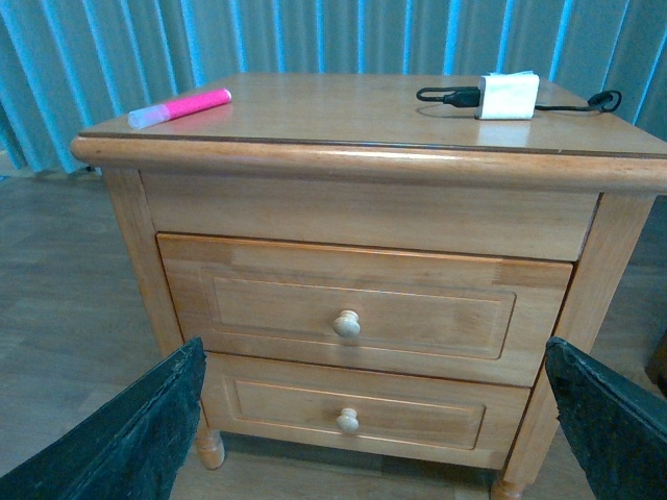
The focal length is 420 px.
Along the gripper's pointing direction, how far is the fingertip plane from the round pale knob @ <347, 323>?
23.0 cm
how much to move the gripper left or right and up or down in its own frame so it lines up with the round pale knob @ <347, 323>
right by 0.4 cm and down by 18.1 cm
